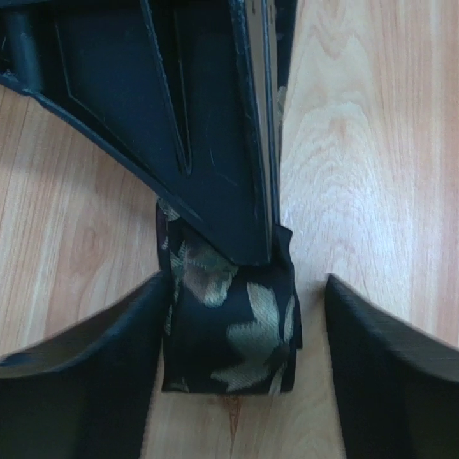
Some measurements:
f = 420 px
For alignment with the small coil, what lateral step should the arm take, in cm?
Left 0.3 centimetres.
Find the distance between the small coil and the camera. Answer in cm.
~11.9 centimetres.
